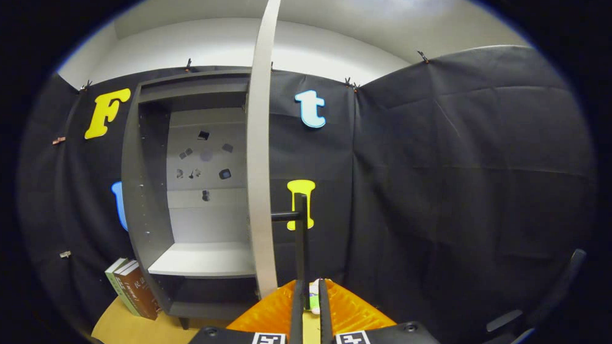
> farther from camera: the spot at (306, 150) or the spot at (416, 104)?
spot at (306, 150)
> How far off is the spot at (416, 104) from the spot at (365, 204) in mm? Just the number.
718
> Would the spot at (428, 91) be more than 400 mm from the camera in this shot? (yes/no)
yes
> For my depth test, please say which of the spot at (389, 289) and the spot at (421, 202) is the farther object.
spot at (389, 289)
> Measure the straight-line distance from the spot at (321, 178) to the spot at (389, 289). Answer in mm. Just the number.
868
